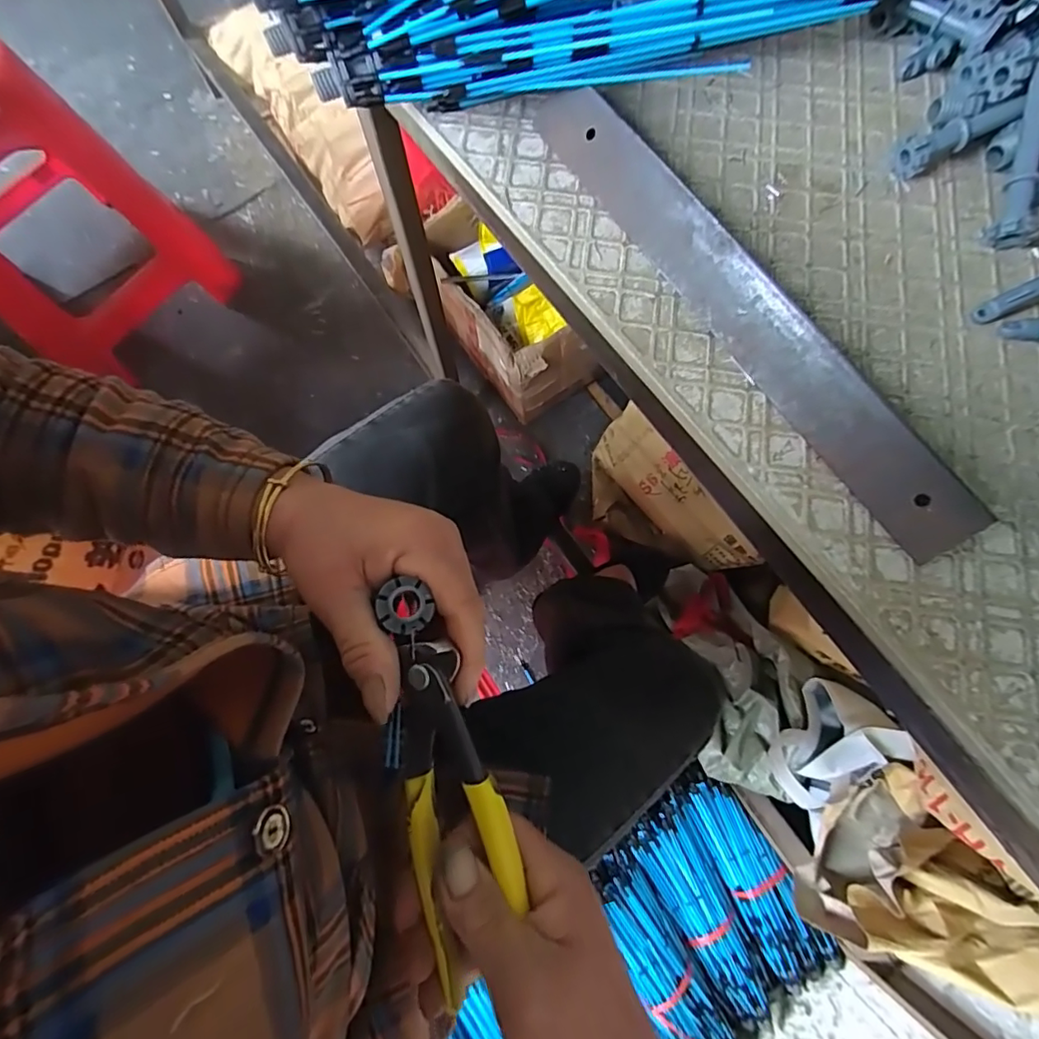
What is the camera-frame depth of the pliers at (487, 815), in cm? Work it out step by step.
Edge pixels: (431, 643), (454, 1012)
Real size parallel to the image plane ≈ 15.7 cm
Size in pixels = √((454 − 431)² + (1012 − 643)²) = 370 px
Focal length ≈ 540 px
Depth = focal length × real size ÷ size in pixels = 540 × 15.7 ÷ 370 = 22.9 cm
